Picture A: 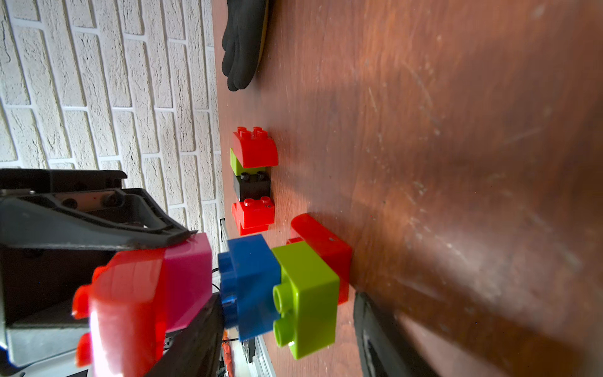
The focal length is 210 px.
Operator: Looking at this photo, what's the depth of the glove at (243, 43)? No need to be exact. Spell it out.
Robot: seventeen centimetres
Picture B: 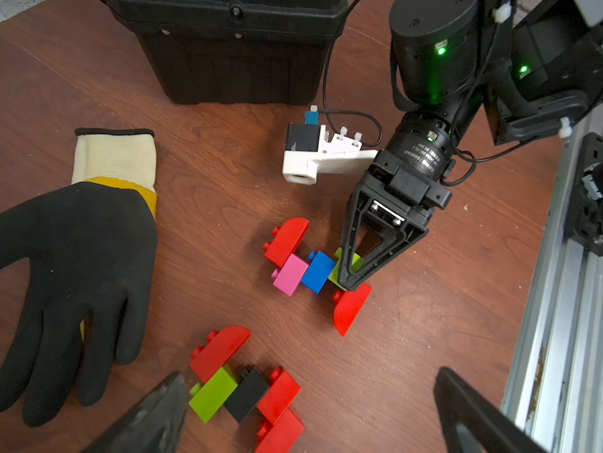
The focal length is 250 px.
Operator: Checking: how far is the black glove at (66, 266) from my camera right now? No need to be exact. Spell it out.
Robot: twenty-three centimetres
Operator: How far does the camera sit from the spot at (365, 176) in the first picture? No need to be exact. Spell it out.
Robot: nine centimetres
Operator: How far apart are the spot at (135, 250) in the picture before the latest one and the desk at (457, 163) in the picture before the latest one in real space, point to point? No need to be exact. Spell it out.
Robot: fourteen centimetres
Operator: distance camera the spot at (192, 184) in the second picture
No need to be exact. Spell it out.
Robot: twenty-nine centimetres
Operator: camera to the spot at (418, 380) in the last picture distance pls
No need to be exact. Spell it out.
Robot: twenty-four centimetres
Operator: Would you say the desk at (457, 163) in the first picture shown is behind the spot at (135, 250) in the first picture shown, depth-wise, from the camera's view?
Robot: no
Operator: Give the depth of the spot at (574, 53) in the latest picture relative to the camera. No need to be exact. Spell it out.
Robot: seventeen centimetres
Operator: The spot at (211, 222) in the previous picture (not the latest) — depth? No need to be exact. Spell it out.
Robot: sixty-nine centimetres
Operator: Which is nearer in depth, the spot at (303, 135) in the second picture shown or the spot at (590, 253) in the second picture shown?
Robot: the spot at (303, 135) in the second picture shown
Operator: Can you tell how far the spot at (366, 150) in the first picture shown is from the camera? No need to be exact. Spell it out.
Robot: nine centimetres
